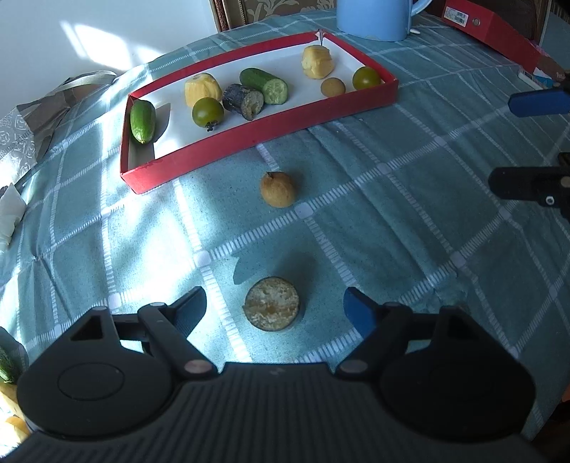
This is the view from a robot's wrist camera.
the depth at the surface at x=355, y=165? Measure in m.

Depth: 0.232 metres.

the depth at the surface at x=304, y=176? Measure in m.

Depth: 0.232 metres.

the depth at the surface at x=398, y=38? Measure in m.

Depth: 0.378 metres.

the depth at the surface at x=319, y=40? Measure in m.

Depth: 0.346 metres.

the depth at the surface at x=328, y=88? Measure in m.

Depth: 0.267 metres.

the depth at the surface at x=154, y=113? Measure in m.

Depth: 0.290 metres.

